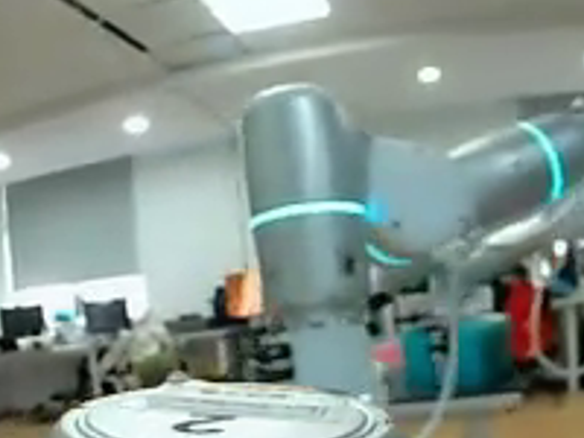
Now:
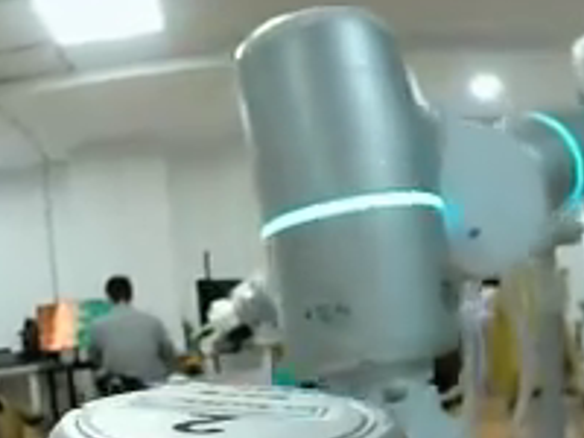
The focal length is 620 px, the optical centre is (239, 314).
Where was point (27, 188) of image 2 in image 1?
[218, 162]
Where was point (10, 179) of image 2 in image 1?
[201, 155]
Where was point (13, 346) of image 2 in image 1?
[203, 311]
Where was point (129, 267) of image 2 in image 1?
hidden
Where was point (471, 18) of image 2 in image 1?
out of view
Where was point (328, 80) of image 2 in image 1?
[271, 139]
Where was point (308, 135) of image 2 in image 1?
[260, 174]
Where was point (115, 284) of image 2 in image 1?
hidden
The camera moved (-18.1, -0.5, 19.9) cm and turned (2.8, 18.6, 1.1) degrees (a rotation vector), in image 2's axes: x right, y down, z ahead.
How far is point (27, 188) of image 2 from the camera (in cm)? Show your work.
Match in image 1: (218, 162)
Lens distortion: too large to triangulate
Depth by eye ≈ 474.0 cm
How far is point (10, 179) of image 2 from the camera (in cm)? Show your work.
Match in image 1: (201, 155)
Lens distortion: too large to triangulate
Depth by eye ≈ 472.6 cm
